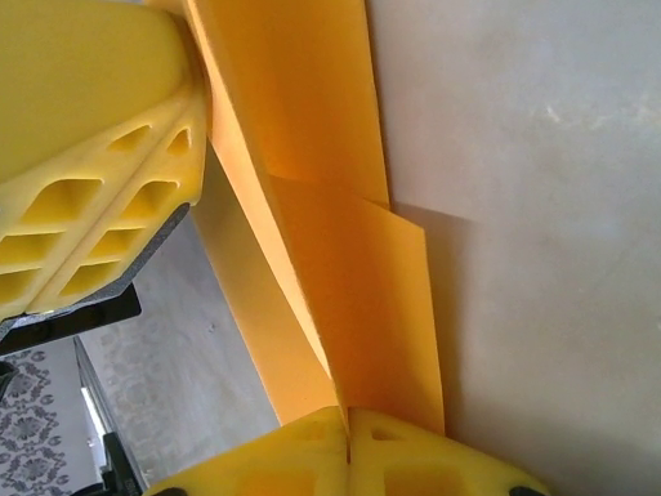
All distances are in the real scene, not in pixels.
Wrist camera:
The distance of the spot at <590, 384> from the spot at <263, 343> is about 9 cm.
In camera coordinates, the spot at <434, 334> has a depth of 8 cm.
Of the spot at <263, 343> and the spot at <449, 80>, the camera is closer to the spot at <449, 80>.
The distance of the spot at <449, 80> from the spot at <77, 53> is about 5 cm.
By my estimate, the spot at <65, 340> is 63 cm from the camera.
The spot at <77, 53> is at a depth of 7 cm.
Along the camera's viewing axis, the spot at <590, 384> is 6 cm out.
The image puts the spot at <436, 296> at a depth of 8 cm.
